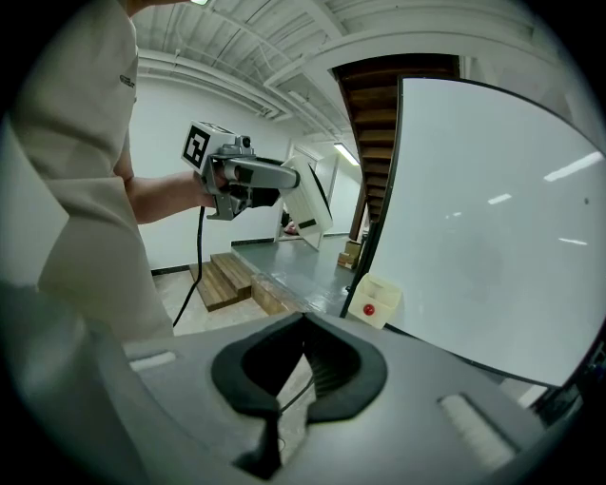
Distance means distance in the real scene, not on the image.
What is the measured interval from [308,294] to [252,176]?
139.8cm

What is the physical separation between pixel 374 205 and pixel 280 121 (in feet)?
7.868

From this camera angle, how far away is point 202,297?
127.5cm

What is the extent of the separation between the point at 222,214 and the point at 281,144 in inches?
105.95

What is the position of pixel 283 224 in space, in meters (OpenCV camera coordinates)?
(-0.510, -0.471, 3.800)

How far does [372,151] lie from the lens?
174.5cm

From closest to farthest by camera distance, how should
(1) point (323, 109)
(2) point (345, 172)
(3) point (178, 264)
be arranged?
(3) point (178, 264) → (1) point (323, 109) → (2) point (345, 172)

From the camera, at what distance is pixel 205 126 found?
138mm

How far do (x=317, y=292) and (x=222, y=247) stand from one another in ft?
5.275

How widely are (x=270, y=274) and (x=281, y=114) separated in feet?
7.882

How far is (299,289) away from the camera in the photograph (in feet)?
4.799

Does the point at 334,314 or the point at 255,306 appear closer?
the point at 334,314

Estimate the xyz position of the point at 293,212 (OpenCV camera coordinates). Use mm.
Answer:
(-13, -40, 190)

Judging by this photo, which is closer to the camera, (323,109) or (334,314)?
(334,314)

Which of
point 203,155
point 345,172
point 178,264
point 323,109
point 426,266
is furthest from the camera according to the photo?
point 345,172

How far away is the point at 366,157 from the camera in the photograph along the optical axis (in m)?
1.829

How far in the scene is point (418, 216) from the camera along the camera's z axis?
0.337 meters

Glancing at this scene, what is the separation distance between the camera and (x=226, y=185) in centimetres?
19.5

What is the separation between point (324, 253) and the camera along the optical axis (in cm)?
276.0

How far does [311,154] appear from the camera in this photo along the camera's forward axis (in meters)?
2.872

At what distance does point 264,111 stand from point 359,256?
275.6cm

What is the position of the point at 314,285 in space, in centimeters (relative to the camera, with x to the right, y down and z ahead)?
(12.9, 49.2, 159.0)

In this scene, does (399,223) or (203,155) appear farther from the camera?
(399,223)
